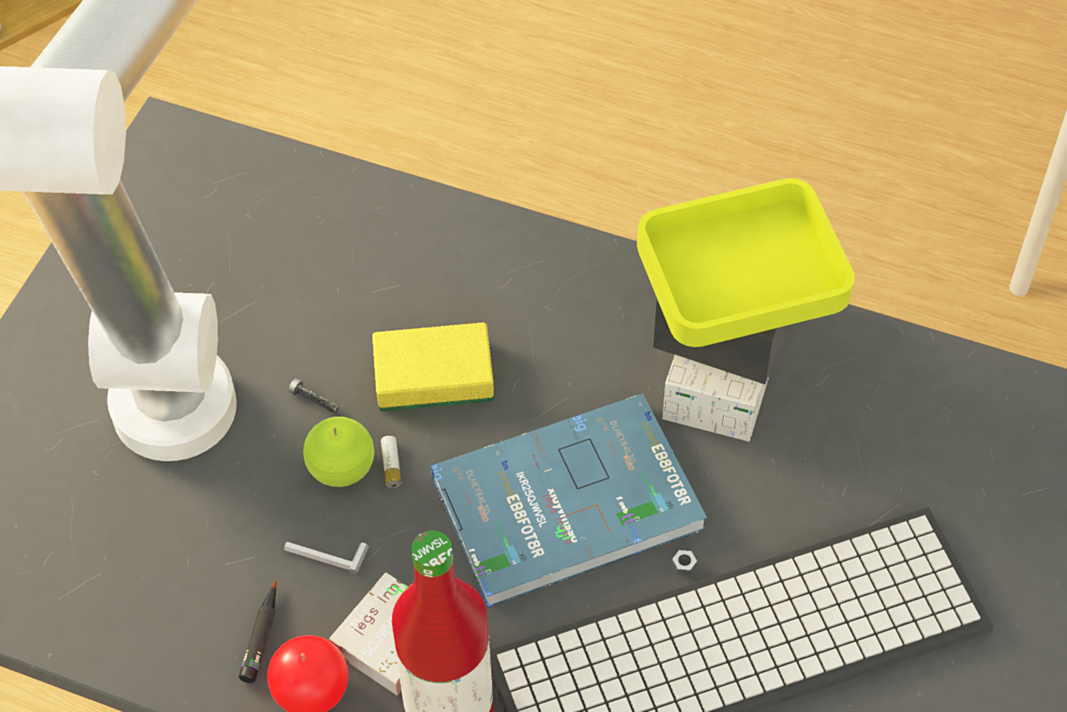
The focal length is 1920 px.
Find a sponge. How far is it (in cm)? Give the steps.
Pixel: (433, 367)
Edges: (375, 372), (490, 361)
Apparent span = sqrt((490 - 375)^2 + (372 - 361)^2) = 116 px
Real span: about 11.0 cm
Depth = focal length * real span / apparent span = 1920 * 11.0 / 116 = 182.1 cm
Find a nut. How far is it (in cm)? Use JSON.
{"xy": [687, 557], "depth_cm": 175.6}
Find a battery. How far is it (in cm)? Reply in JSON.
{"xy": [391, 462], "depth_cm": 180.6}
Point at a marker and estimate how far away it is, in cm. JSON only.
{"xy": [258, 638], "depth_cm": 170.3}
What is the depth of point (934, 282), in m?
2.872
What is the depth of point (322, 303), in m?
1.929
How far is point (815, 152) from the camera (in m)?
3.018
